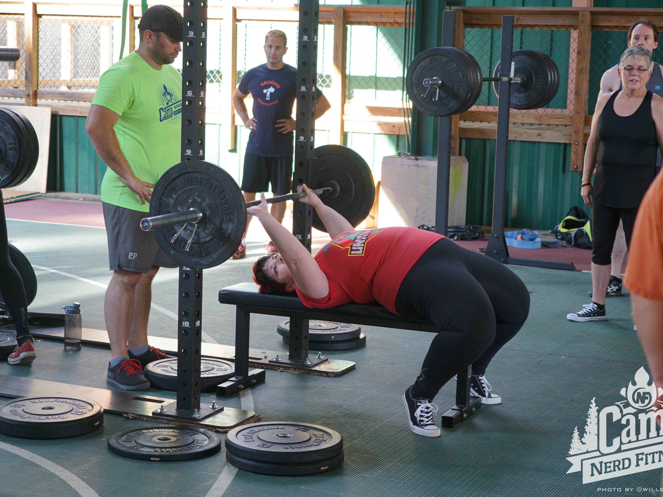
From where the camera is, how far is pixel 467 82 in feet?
14.5

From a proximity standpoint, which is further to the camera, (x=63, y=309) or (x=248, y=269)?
(x=248, y=269)

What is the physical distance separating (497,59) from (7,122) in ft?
16.9

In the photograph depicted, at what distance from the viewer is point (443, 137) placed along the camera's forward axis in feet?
16.9

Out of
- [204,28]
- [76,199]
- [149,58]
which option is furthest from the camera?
[76,199]

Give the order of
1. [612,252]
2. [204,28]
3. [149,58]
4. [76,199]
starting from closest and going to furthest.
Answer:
[204,28] → [149,58] → [612,252] → [76,199]

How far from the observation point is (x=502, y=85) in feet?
18.8

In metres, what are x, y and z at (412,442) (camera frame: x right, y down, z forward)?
(0.27, 0.65, 2.67)

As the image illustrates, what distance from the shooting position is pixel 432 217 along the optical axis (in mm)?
6791

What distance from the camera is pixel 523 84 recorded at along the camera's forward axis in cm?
586

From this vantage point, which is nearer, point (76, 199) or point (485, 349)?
point (485, 349)

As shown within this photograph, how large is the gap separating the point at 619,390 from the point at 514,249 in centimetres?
343

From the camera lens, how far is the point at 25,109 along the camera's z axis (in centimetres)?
875

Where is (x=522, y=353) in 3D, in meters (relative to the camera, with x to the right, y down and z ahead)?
(0.89, 0.49, 3.74)

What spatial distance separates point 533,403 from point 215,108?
5.80m

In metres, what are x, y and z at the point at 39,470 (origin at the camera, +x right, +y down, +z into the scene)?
(-0.87, 0.66, 2.37)

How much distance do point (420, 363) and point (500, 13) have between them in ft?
14.0

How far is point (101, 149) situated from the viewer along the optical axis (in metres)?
2.94

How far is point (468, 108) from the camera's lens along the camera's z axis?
4583 millimetres

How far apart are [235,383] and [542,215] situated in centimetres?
480

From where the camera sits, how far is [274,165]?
5.59 meters

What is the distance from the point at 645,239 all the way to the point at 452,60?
3458 mm

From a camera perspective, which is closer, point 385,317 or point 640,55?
point 385,317
